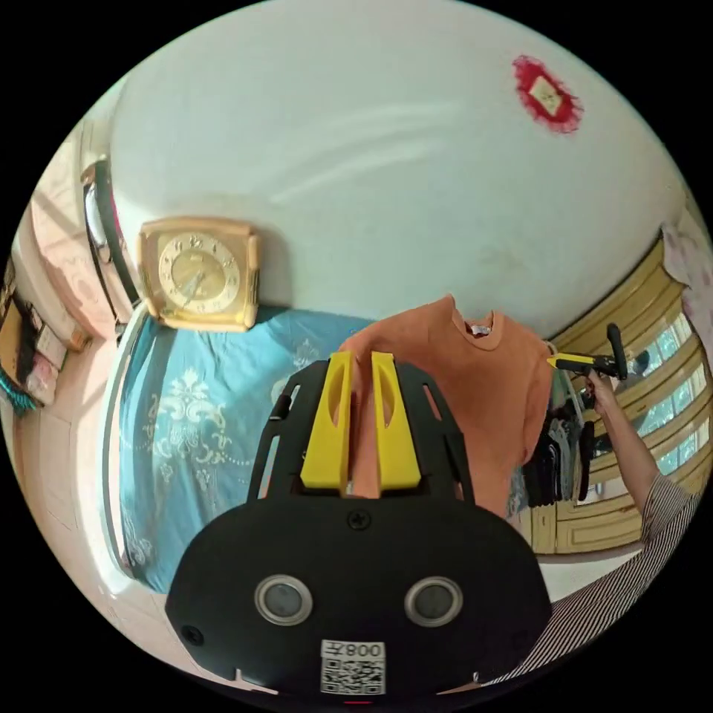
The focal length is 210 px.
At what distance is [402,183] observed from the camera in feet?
1.510

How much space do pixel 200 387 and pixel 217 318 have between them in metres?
0.270

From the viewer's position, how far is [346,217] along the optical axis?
54.9cm

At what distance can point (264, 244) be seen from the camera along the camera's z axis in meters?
0.580

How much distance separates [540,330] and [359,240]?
65.48 inches

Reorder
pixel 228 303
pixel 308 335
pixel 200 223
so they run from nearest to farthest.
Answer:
1. pixel 200 223
2. pixel 228 303
3. pixel 308 335

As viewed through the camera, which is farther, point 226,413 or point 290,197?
point 226,413

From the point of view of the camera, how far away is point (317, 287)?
2.613ft

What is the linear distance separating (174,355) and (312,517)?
0.873 m

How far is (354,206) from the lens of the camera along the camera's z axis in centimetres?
51.8

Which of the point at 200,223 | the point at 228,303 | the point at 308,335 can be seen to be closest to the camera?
the point at 200,223

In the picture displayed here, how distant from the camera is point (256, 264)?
56.0 centimetres

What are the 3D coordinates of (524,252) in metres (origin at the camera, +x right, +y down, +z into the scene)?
(0.741, -0.499, 0.683)

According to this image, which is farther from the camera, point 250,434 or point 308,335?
point 308,335

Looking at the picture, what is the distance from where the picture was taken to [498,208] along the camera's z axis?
517 millimetres

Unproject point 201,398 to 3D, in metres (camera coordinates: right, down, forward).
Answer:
(-0.534, 0.119, 0.576)

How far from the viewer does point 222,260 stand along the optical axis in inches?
21.17

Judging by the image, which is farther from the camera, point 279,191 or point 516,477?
point 516,477

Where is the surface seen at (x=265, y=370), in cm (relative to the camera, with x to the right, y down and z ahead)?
(-34.4, 2.8, 71.2)

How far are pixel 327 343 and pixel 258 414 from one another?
15.51 inches

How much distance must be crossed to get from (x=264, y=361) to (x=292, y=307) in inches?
11.42

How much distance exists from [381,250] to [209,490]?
975mm

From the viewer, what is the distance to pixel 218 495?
1.531 feet
